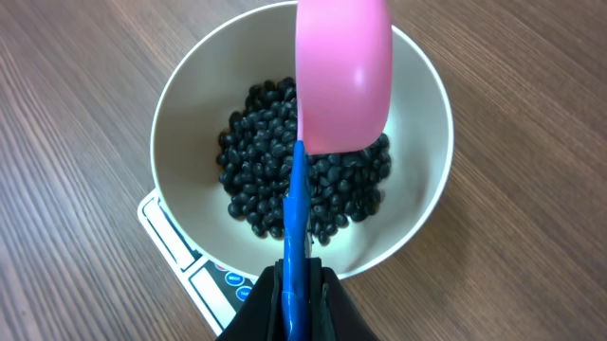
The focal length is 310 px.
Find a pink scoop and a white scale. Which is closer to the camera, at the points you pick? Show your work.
Pink scoop: pixel (344, 27), depth: about 10.4 cm
White scale: pixel (218, 289), depth: about 23.4 cm
Depths: 10.4 < 23.4
Answer: pink scoop
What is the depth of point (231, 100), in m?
0.229
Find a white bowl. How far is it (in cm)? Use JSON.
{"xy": [243, 56], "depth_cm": 21.2}
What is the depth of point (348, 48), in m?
0.102
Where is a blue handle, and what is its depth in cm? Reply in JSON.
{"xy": [296, 204], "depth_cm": 8.7}
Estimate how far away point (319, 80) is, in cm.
10.6
